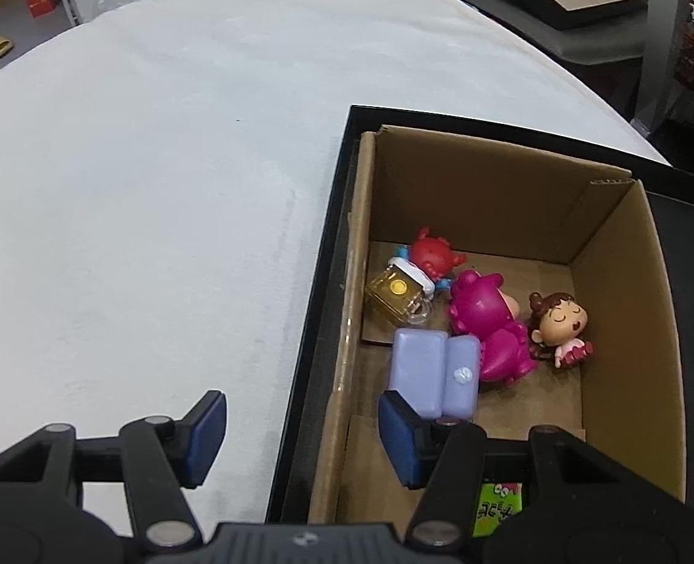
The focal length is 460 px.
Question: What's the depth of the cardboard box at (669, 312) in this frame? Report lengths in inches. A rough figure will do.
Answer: The z-distance from the camera to the cardboard box at (669, 312) is 6in.

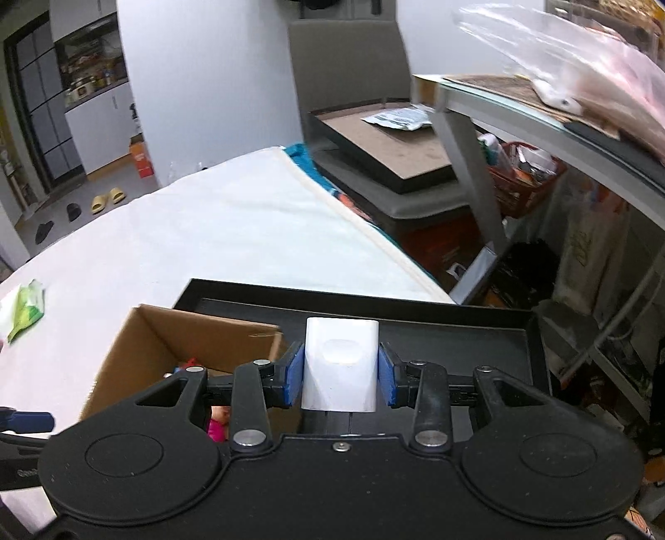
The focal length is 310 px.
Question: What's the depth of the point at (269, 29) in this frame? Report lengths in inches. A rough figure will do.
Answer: The z-distance from the camera to the point at (269, 29) is 44in.

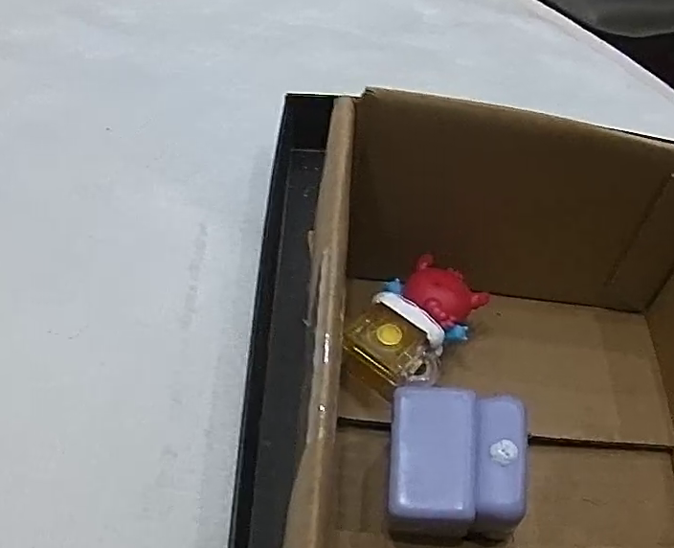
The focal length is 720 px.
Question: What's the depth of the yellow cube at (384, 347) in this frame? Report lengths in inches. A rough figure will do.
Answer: The z-distance from the camera to the yellow cube at (384, 347) is 9in.

